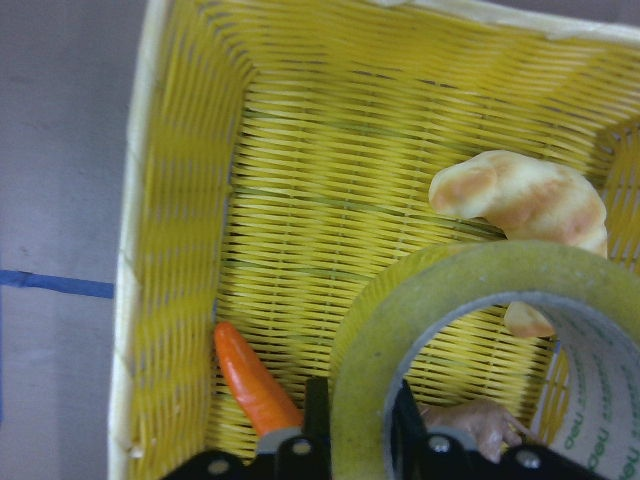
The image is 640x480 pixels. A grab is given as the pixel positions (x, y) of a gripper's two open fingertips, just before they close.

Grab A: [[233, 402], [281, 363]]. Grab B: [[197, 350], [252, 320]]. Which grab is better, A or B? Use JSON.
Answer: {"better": "A", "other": "slips"}

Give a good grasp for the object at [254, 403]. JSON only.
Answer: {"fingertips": [[223, 406], [282, 347]]}

